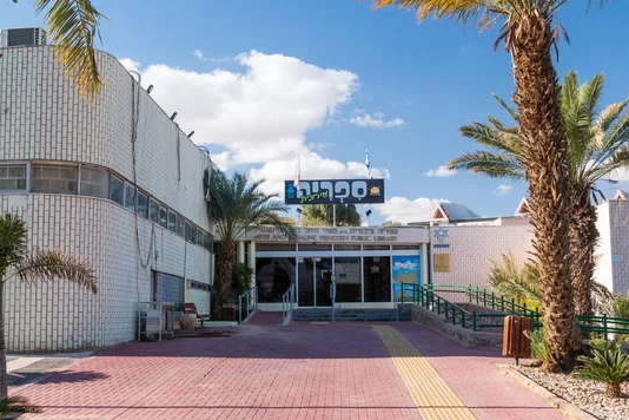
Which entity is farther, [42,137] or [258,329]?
[258,329]

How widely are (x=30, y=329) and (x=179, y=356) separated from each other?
3201mm

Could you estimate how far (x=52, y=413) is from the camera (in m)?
9.02

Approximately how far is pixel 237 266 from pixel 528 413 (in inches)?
775

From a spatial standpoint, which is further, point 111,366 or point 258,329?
point 258,329

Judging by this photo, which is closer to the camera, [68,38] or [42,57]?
[68,38]

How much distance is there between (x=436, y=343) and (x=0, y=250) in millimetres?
11206

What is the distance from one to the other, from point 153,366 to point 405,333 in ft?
29.3

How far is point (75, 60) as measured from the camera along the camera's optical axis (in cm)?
887

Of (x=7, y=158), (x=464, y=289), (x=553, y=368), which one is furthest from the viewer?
(x=464, y=289)

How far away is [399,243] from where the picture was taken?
30525 millimetres

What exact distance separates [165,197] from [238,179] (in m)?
6.47

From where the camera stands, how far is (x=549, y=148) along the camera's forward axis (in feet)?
40.9

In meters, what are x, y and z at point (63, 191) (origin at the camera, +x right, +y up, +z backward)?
(-5.49, 0.40, -14.82)

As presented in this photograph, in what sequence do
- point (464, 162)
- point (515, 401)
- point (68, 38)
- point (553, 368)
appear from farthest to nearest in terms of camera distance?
point (464, 162) → point (553, 368) → point (515, 401) → point (68, 38)

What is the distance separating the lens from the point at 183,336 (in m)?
18.2

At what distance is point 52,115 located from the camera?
14.8 meters

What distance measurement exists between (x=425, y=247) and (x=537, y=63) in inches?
724

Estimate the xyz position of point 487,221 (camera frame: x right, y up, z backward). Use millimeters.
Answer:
(9667, -631, -38419)

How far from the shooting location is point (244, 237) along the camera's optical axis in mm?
29051

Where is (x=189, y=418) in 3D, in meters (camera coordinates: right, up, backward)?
(-1.63, -2.69, -8.79)

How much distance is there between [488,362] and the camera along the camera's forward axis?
538 inches

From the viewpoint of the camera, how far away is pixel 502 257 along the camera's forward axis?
2991 centimetres
